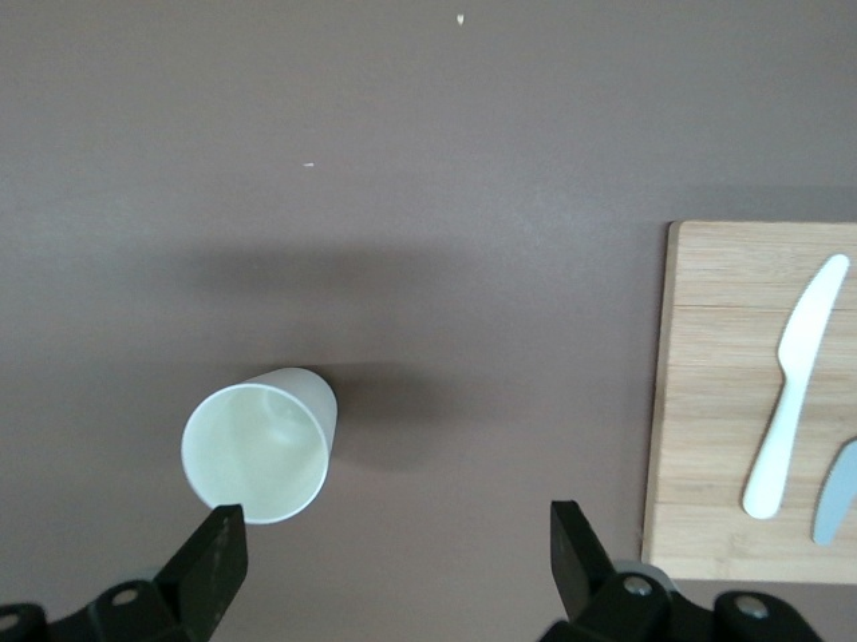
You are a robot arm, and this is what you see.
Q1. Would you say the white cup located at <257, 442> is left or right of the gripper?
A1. Hmm, left.

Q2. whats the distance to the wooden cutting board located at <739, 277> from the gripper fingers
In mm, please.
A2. The wooden cutting board located at <739, 277> is 263 millimeters away.

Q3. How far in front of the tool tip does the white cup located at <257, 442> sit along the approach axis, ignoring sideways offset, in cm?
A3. Close to 15.7 centimeters.

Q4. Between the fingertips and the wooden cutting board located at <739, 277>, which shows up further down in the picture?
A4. In the picture, the fingertips appear further down.

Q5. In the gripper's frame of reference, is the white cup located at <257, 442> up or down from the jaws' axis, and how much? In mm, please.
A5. The up/down move of the end effector in its own frame that lines it up with the white cup located at <257, 442> is 33 millimeters down.

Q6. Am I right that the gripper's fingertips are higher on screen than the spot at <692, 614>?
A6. Yes.

